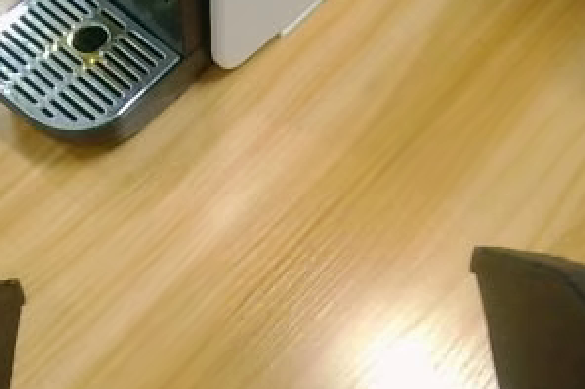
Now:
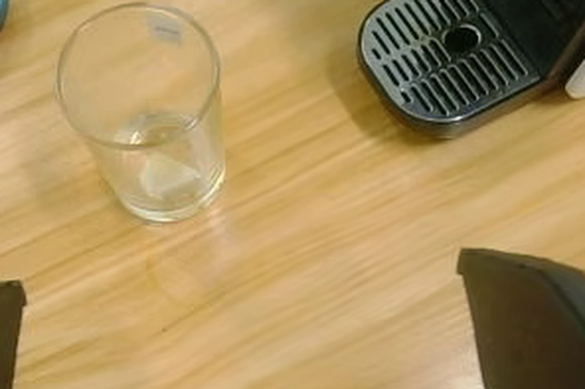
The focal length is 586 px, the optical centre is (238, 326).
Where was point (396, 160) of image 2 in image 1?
[73, 180]
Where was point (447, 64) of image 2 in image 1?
[81, 67]
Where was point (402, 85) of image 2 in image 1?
[40, 101]
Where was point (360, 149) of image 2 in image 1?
[30, 178]
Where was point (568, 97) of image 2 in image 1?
[223, 70]
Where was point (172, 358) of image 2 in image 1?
out of view
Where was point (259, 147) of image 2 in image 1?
out of view
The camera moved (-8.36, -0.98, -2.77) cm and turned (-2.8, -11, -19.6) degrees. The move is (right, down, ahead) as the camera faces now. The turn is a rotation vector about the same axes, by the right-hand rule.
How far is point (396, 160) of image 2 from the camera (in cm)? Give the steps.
Match in image 1: (73, 180)
Lens distortion: small
Without the rotation = (73, 180) rotated by (2.8, 11, 19.6) degrees = (248, 126)
Shift in x = 248 - 396 = -148 px
Pixels from centre = 248 - 238 = 10 px
Depth = (focal length · move right - pixels from centre · move ahead) / shift = (586 · (-8.36) - 10 · (-2.77)) / (-148) = (-4898.96 - (-27.7)) / (-148) = -4871.26 / (-148) = 32.9 cm
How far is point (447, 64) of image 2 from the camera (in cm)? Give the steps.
Match in image 1: (81, 67)
Lens distortion: small
Without the rotation = (81, 67) rotated by (2.8, 11, 19.6) degrees = (293, 18)
Shift in x = 293 - 447 = -154 px
Pixels from centre = 293 - 238 = 55 px
Depth = (focal length · move right - pixels from centre · move ahead) / shift = (586 · (-8.36) - 55 · (-2.77)) / (-154) = (-4898.96 - (-152.35)) / (-154) = -4746.61 / (-154) = 30.8 cm
